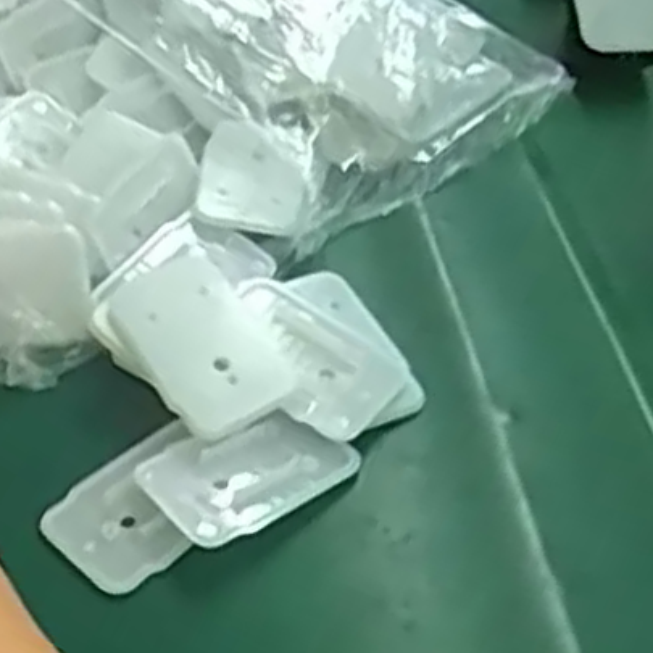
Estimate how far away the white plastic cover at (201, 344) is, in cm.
39.7
